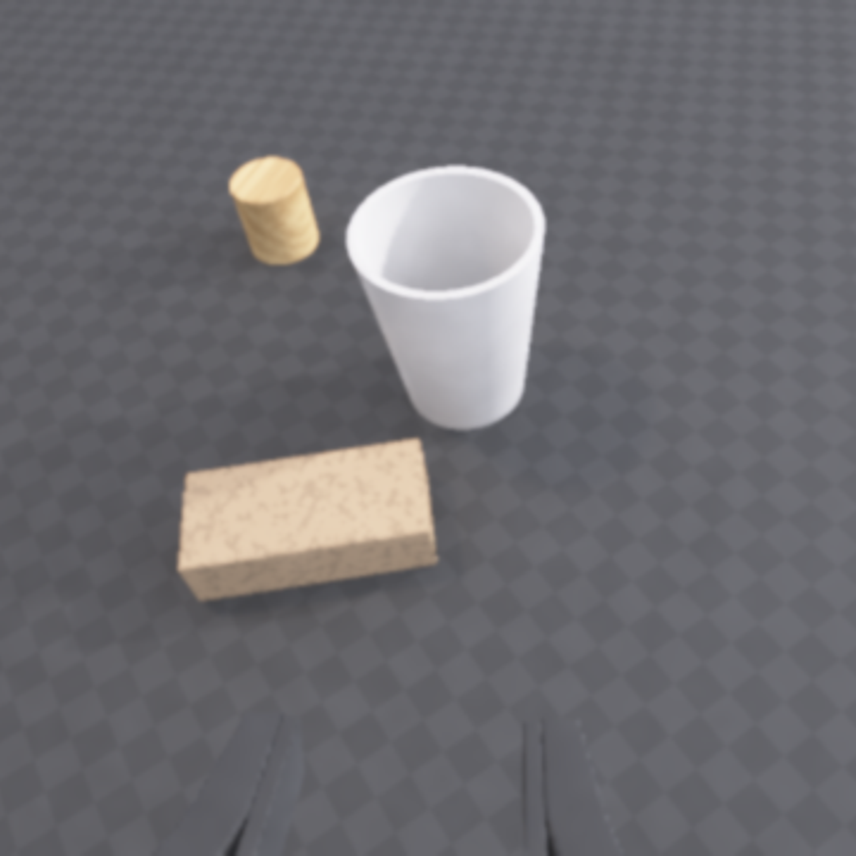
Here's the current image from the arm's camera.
From the end effector fingertips to the box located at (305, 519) it is 25 centimetres.
From the end effector fingertips to the cylinder it is 39 centimetres.
From the end effector fingertips to the cup it is 31 centimetres.
From the end effector fingertips to pixel (455, 676) it is 24 centimetres.
